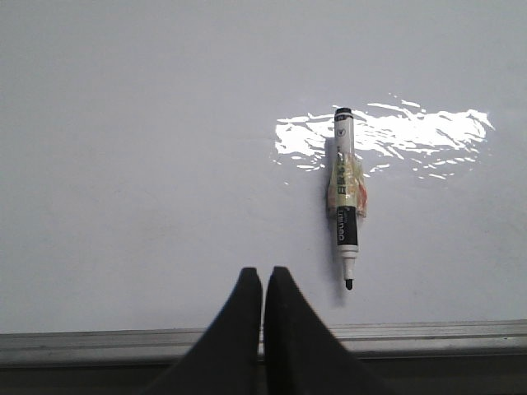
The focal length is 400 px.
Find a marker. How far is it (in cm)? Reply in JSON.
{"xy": [344, 141], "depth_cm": 30.8}
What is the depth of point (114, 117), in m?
0.343
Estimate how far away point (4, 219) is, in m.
0.308
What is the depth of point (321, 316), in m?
0.289
